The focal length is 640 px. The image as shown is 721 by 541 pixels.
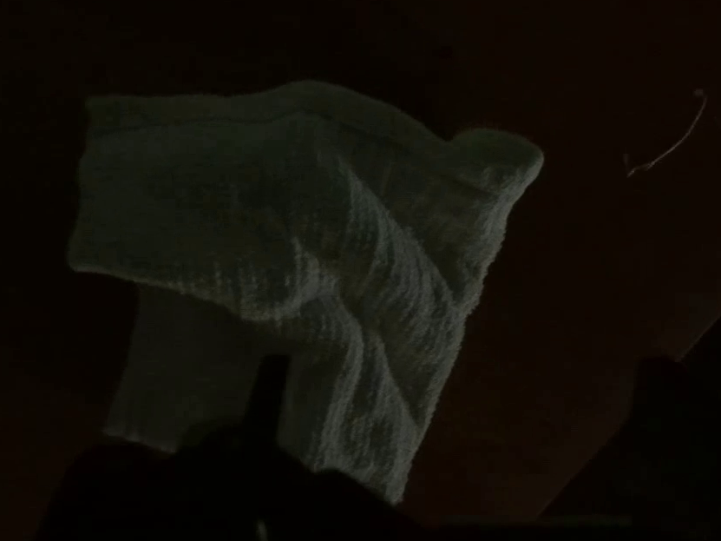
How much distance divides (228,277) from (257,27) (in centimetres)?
10.3

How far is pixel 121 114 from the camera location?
25.7cm

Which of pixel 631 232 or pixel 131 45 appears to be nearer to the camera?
pixel 131 45

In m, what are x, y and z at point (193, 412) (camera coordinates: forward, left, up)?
(0.290, 0.077, -0.066)

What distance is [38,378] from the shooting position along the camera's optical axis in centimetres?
29.8

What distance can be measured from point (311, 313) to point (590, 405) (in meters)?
0.203

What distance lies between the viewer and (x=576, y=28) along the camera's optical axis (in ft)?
0.958

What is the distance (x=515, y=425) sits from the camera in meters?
0.374

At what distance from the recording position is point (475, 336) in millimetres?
344

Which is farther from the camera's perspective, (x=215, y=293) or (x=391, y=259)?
(x=391, y=259)

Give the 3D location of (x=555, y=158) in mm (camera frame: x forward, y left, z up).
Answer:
(314, -95, 54)

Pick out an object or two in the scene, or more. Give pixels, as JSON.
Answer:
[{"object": "thin pale strand", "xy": [689, 131]}]

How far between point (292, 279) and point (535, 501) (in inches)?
9.63

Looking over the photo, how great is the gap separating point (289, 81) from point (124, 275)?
106mm

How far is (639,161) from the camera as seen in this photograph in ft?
1.065

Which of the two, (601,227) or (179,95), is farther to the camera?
(601,227)

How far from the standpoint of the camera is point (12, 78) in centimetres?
25.0

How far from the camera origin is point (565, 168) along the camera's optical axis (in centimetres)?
31.7
